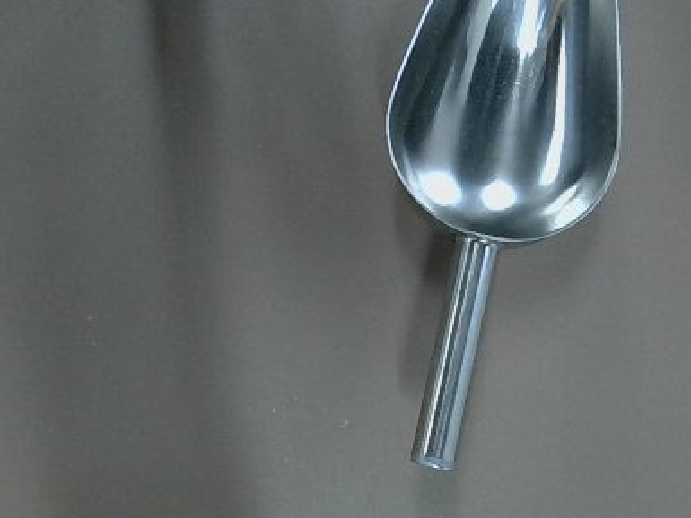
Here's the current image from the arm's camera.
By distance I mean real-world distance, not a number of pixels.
Distance (the point at <196, 379>, the point at <451, 172>):
147mm
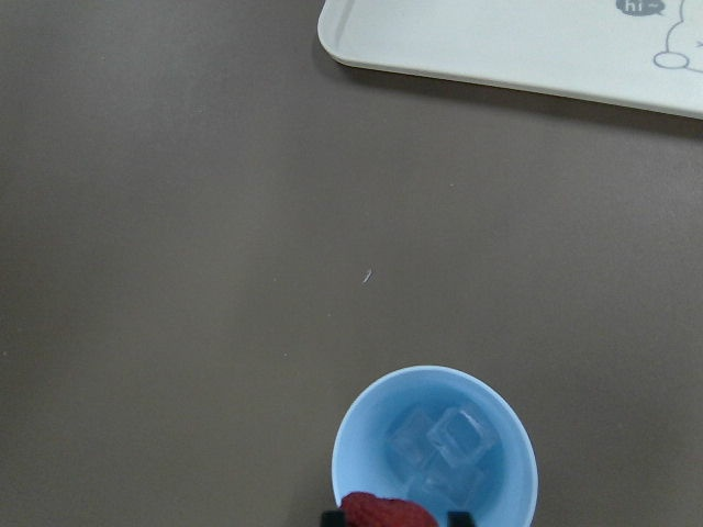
Distance (the point at <673, 335>, the point at <639, 495>):
82mm
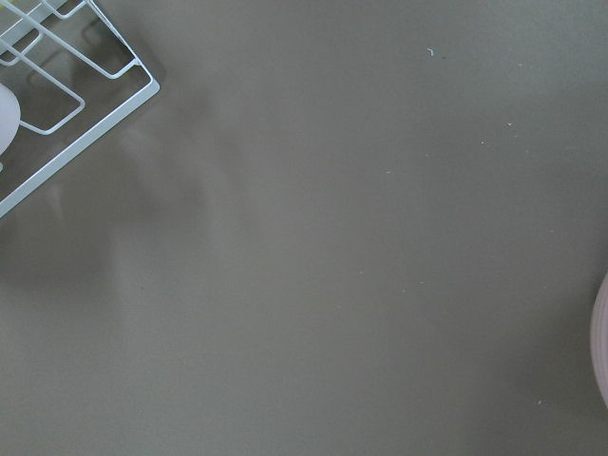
Distance (the point at <215, 139>, the point at <2, 416>):
276mm
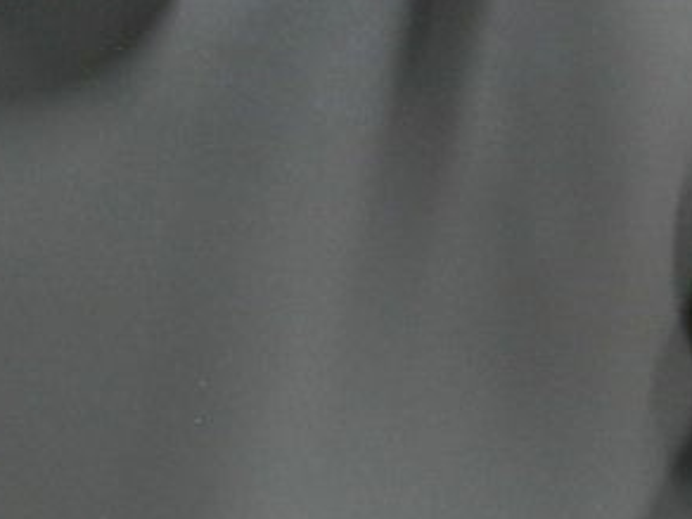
Distance (the point at <543, 252>, the point at <456, 264>):
29mm
